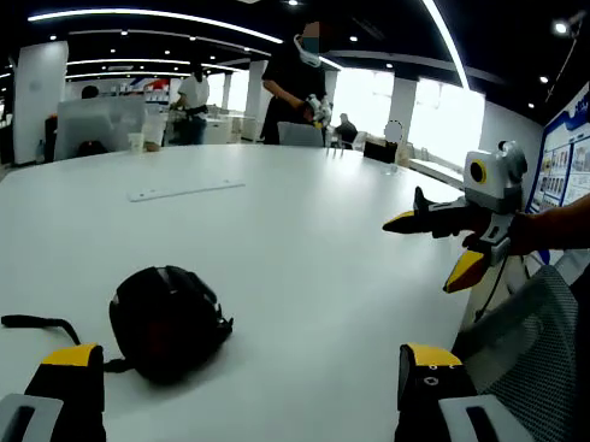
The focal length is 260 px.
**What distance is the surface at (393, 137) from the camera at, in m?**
2.227 m.

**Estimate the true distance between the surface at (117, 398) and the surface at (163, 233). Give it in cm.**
28.4 cm.

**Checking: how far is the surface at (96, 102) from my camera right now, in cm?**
78.9 cm.

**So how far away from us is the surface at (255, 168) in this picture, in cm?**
87.5 cm.

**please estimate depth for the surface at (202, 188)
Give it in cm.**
59.0 cm.

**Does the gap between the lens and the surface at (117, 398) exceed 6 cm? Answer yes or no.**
Yes.

